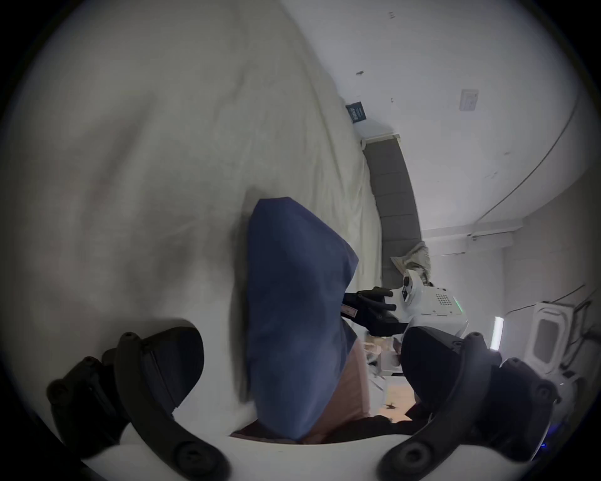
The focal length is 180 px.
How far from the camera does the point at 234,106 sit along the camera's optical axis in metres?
0.109

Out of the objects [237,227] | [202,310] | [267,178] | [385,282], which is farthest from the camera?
[385,282]

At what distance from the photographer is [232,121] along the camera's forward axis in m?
0.108

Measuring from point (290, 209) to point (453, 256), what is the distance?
4.164 metres

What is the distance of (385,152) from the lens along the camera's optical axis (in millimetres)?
1117

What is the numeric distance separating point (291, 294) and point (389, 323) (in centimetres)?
19.3

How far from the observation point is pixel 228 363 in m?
0.090

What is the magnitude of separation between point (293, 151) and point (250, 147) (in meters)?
0.079

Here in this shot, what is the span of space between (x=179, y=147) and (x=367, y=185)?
932 mm

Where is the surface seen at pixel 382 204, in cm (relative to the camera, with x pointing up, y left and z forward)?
(23.6, -52.8, 105.9)

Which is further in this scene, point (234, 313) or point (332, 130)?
point (332, 130)

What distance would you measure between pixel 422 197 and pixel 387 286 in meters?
2.072

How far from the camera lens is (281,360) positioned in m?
0.089

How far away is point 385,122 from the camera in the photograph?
1.053 meters

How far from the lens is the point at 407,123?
1022 mm

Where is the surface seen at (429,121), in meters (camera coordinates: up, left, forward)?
(0.930, -1.002, 0.943)

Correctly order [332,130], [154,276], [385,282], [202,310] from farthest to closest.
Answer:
[385,282], [332,130], [202,310], [154,276]

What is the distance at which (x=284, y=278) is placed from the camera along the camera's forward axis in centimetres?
10.4

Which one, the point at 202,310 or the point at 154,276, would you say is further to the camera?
the point at 202,310

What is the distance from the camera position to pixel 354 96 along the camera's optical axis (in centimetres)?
86.0

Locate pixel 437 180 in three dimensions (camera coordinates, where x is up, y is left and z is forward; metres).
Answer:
(0.776, -1.731, 1.755)

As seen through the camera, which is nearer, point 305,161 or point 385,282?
point 305,161

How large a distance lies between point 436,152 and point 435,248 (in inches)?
95.62
